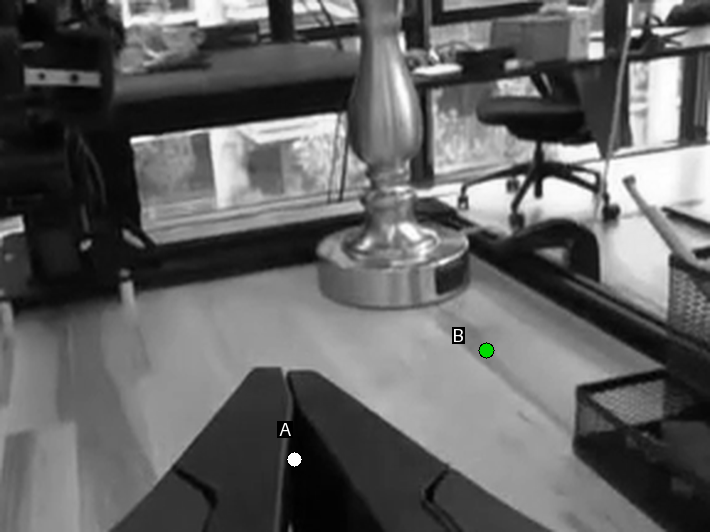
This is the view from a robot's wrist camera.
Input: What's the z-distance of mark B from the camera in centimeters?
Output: 55.9
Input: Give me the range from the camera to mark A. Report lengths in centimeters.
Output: 8.4
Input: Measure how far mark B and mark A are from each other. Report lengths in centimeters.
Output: 48.5
